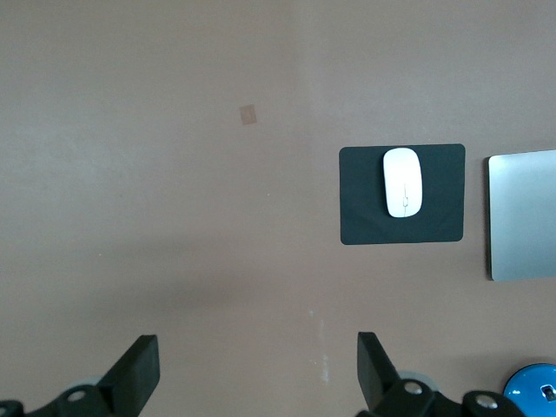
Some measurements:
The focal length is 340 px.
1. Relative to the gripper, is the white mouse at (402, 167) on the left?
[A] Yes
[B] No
[B] No
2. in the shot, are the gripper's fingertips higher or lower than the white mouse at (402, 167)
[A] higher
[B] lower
[B] lower
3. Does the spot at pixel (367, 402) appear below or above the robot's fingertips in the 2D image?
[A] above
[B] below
[B] below
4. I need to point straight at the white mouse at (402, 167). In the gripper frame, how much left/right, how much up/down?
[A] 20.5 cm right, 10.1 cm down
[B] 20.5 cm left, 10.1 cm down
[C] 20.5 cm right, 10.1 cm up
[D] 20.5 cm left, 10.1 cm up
[C] 20.5 cm right, 10.1 cm up
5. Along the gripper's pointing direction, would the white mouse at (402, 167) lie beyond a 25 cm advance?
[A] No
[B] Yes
[B] Yes
